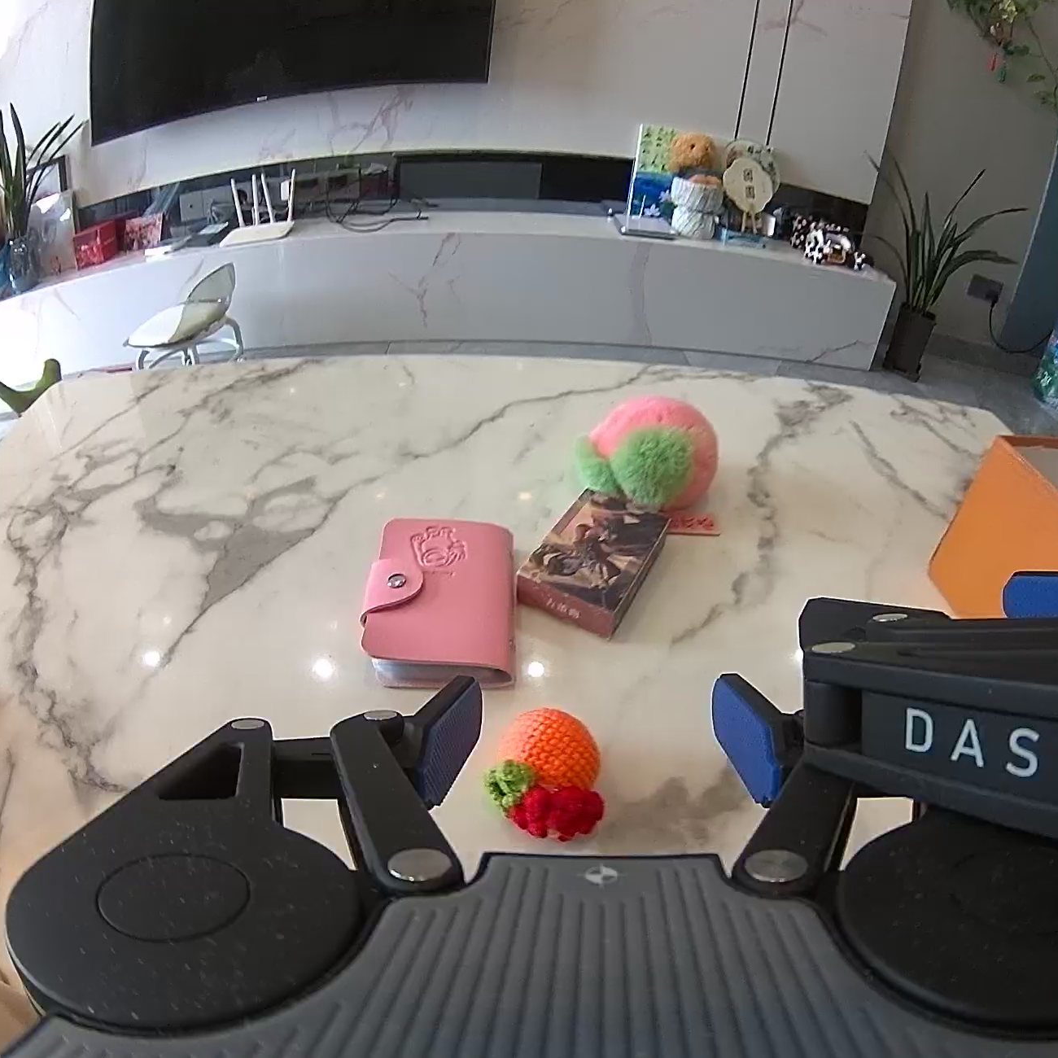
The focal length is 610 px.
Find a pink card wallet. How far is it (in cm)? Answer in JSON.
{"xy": [440, 603], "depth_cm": 29.6}
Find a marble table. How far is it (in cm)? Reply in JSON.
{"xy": [190, 489], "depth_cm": 36.8}
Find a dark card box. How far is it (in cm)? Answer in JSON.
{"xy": [593, 564], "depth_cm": 32.4}
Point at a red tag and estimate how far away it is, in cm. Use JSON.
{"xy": [692, 523], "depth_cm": 39.4}
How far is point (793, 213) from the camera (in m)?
1.591
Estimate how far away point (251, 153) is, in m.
1.246
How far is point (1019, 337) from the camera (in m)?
1.927
